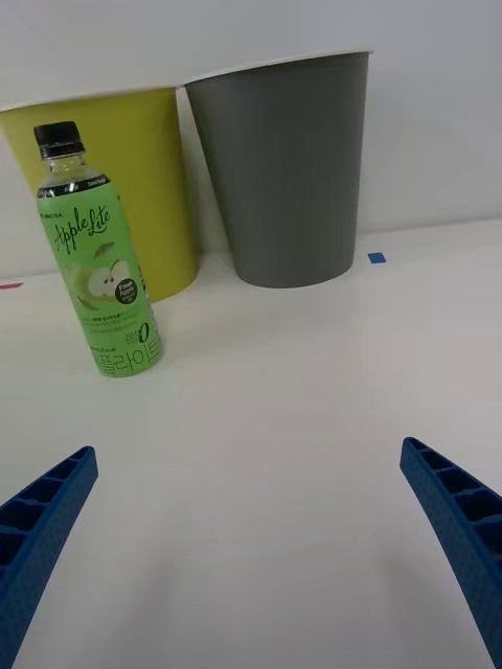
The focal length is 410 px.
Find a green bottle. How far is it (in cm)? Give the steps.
Pixel: (88, 231)
Edge pixels: (51, 124), (135, 374)
Span in pixels = √((135 - 51)² + (374 - 124)²) = 264 px
Physical span ≈ 20.5 cm
Depth = focal length · physical span / span in pixels = 410 · 20.5 / 264 = 31.8 cm
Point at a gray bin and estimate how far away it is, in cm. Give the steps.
Pixel: (284, 163)
Edge pixels: (277, 64), (315, 282)
Span in pixels = √((315 - 277)² + (282 - 64)²) = 221 px
Physical span ≈ 22.6 cm
Depth = focal length · physical span / span in pixels = 410 · 22.6 / 221 = 41.9 cm
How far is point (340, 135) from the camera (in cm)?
41.1
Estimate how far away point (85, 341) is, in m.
0.448
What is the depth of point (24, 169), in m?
0.434
